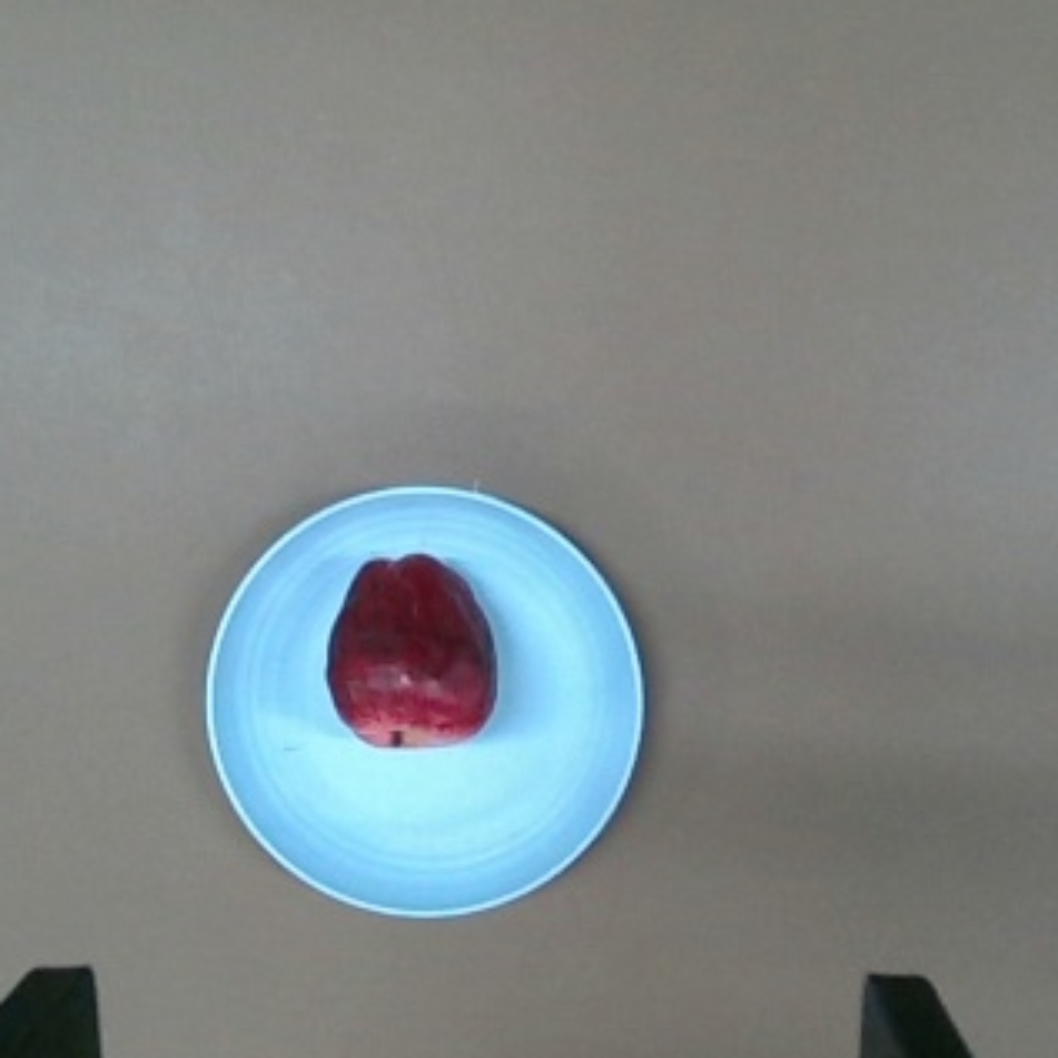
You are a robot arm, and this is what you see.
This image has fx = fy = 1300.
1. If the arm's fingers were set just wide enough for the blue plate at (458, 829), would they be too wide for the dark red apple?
yes
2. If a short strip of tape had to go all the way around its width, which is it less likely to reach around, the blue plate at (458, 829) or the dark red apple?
the blue plate
